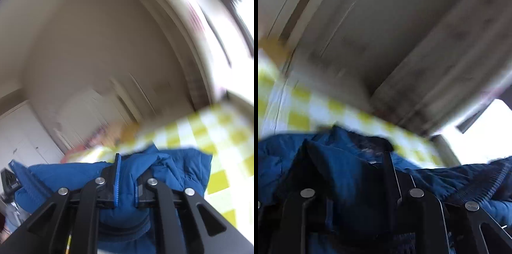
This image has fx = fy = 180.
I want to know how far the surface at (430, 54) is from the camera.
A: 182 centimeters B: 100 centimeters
B: 100 centimeters
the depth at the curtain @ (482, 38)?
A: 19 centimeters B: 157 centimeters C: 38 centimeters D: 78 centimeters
D: 78 centimeters
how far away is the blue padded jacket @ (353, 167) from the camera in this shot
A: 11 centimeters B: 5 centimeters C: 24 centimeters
A: 11 centimeters
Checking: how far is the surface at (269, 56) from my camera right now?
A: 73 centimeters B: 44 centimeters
A: 73 centimeters
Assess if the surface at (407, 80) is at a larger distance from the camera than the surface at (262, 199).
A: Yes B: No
A: Yes
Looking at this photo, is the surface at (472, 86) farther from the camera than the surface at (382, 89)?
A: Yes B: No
B: No
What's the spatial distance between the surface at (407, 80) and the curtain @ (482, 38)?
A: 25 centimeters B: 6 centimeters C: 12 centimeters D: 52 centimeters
D: 52 centimeters
